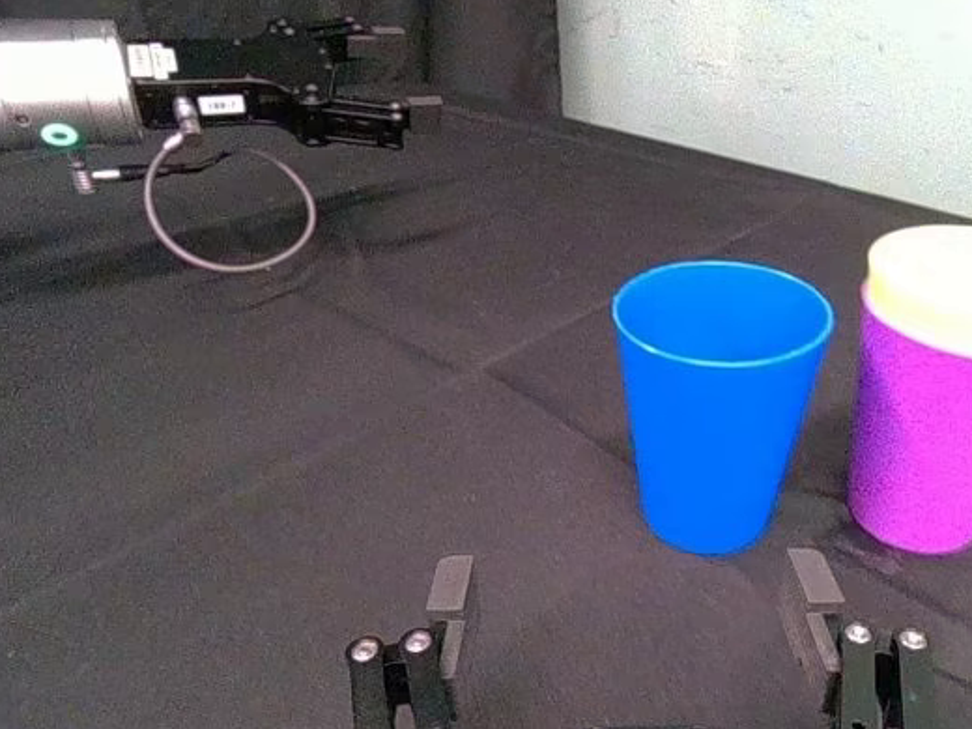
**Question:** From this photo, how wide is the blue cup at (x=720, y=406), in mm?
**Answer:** I'd put it at 56 mm.

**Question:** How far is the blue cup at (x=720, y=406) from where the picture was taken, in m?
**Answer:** 0.200 m from the camera.

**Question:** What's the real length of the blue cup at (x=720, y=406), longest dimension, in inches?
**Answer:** Roughly 3.7 in at its longest.

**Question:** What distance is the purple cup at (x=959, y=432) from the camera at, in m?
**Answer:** Looks like 0.206 m.

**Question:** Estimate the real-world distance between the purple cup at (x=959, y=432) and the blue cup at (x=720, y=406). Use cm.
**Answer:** 6.9 cm or so.

